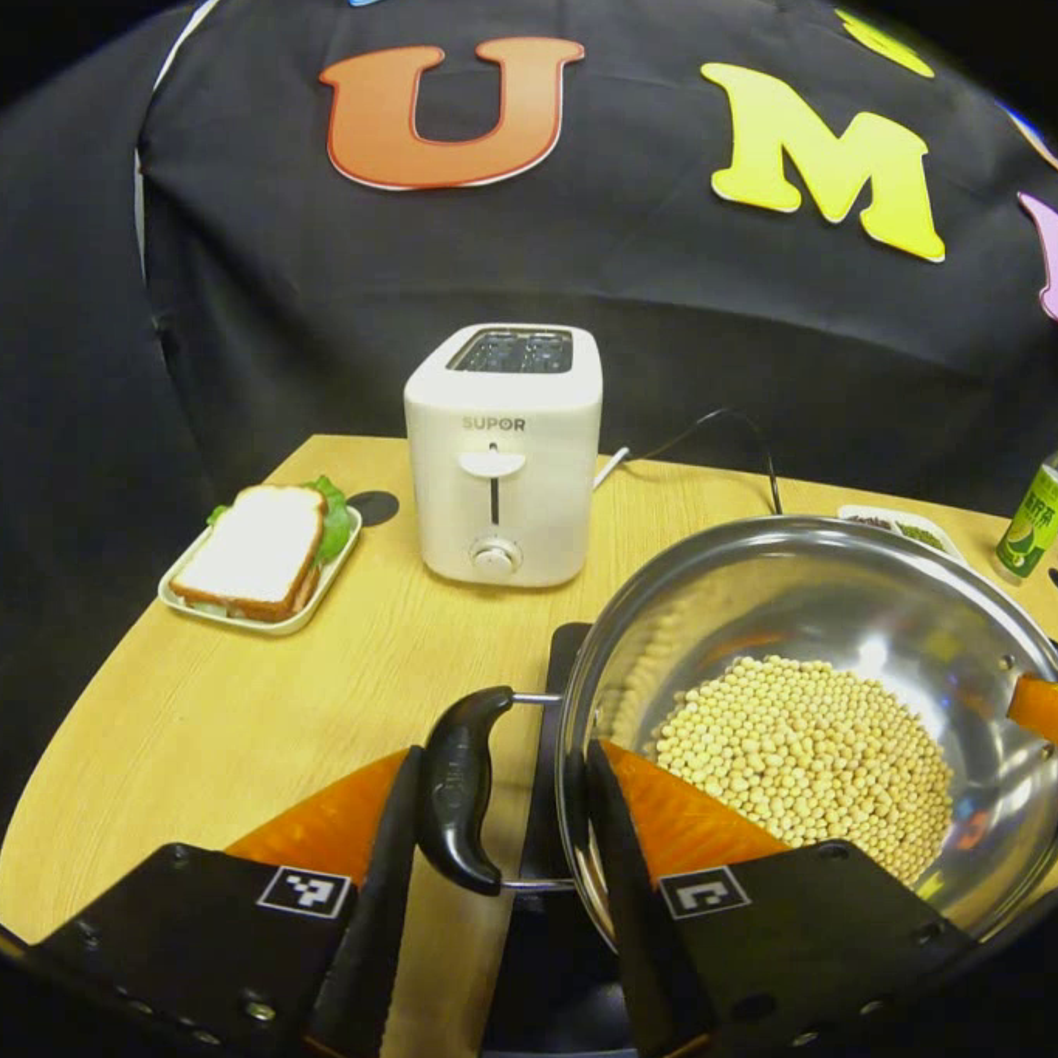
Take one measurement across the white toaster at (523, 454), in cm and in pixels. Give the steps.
True span ≈ 12.5 cm
Opposite edges: (411, 454), (597, 454)
Span in pixels = 597 - 411 = 186 px
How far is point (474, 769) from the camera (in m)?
0.133
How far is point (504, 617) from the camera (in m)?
0.402
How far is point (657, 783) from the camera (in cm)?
11.7
